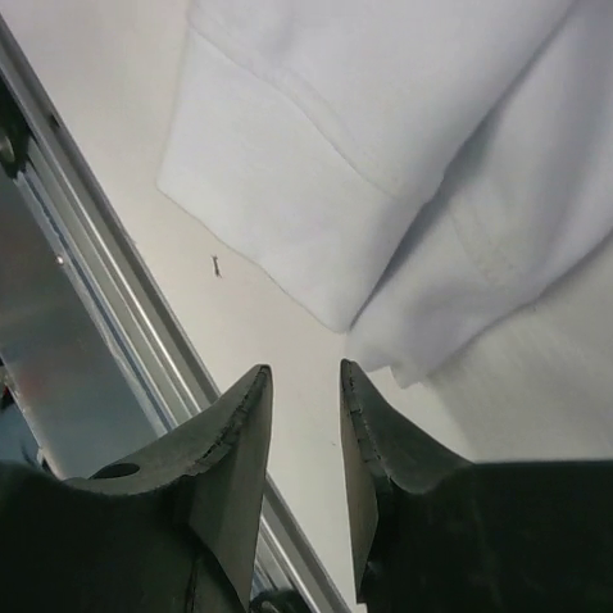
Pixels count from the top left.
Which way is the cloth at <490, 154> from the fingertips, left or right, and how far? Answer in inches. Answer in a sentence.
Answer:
For the fingers to line up with the cloth at <490, 154>, the hand should shift 2.2 inches right.
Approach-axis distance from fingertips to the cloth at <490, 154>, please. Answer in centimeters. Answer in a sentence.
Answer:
The fingertips would come level with the cloth at <490, 154> after a forward move of 5.3 centimeters.
